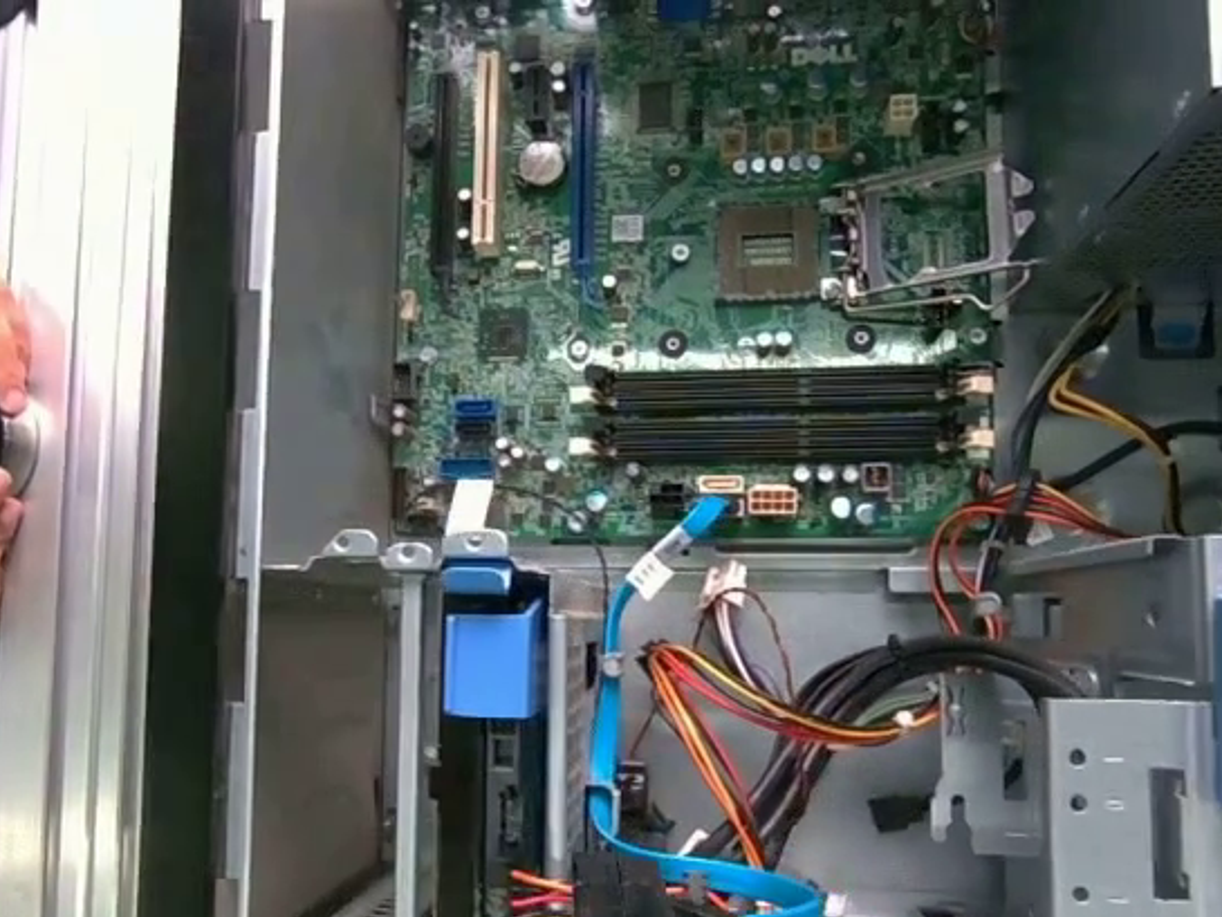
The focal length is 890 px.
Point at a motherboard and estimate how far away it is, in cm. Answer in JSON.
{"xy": [698, 270], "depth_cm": 36.9}
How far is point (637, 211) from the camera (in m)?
0.375
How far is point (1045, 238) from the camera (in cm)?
31.3
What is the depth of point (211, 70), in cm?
23.4
